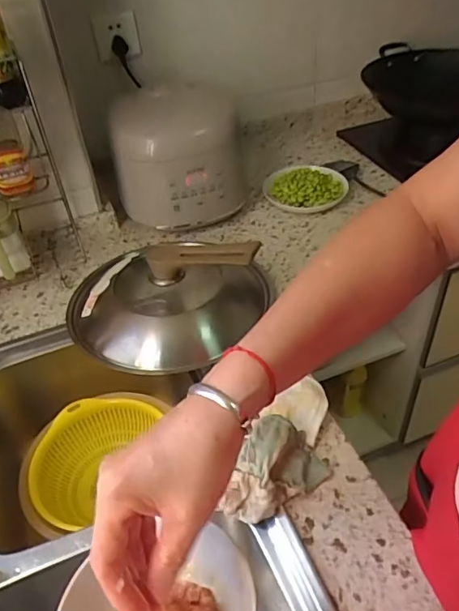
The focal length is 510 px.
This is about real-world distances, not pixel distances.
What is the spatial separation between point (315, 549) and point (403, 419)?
0.843 metres

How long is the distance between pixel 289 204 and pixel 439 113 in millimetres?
383

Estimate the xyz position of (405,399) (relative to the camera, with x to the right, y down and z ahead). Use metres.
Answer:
(0.430, 0.229, 1.239)

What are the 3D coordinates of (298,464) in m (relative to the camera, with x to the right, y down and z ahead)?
(0.079, 0.183, 0.581)

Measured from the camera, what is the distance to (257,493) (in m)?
0.542

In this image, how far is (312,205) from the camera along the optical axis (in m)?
0.977

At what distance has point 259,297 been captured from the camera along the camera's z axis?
86.3 centimetres

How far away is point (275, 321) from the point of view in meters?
0.328

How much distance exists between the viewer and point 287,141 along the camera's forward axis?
1249 mm

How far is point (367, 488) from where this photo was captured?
0.566 metres

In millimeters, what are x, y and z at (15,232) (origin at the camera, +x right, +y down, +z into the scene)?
(-340, -115, 810)

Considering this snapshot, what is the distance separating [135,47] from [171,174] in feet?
1.232

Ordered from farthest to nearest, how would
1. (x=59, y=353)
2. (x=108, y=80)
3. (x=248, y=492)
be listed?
(x=108, y=80) → (x=59, y=353) → (x=248, y=492)

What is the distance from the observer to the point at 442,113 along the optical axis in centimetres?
105.5

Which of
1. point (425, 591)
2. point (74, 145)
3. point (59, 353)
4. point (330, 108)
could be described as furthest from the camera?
point (330, 108)

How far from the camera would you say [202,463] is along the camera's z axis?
0.286 meters

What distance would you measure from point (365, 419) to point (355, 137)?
725 millimetres

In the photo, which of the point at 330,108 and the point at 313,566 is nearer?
the point at 313,566

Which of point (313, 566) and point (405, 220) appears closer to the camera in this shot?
point (405, 220)

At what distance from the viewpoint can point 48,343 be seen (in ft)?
2.530

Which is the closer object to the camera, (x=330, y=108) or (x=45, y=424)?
(x=45, y=424)

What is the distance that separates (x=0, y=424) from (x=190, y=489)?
0.596 meters

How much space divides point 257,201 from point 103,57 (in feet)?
1.392
